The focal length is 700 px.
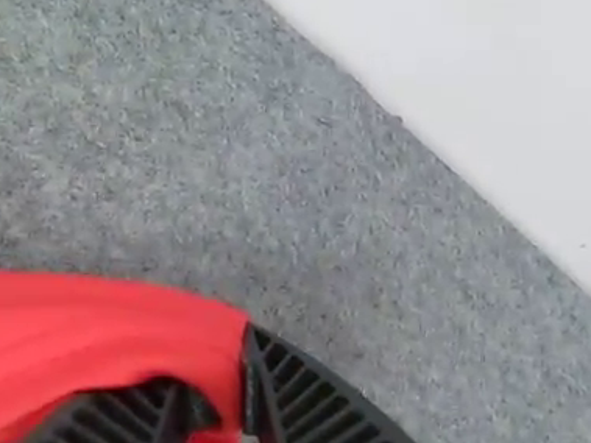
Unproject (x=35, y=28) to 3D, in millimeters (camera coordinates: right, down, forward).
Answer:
(-127, -94, 341)

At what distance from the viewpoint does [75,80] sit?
1.137 ft

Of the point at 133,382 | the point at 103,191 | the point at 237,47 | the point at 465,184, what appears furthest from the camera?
the point at 465,184

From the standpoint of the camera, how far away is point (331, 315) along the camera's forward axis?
398 mm

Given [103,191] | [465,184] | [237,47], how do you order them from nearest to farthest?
[103,191]
[237,47]
[465,184]

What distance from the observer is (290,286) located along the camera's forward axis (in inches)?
15.24

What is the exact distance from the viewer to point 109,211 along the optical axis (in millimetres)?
341

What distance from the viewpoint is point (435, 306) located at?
0.442 meters

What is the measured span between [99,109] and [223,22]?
0.097m

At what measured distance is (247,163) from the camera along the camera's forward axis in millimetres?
390

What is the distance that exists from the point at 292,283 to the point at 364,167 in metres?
0.094

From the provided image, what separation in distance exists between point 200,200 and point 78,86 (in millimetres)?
83

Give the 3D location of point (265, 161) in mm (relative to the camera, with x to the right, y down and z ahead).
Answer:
(-17, -34, 397)

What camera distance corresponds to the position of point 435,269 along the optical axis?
449 mm

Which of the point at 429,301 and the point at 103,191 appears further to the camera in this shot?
the point at 429,301

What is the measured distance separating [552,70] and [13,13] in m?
0.284

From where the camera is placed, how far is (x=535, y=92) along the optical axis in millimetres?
410

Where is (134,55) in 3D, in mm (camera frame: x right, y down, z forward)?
(-84, -87, 367)

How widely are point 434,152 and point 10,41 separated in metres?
0.274

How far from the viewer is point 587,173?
444 millimetres

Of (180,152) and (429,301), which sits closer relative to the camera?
(180,152)

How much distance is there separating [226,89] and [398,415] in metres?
0.211

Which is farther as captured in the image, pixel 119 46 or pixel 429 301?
pixel 429 301
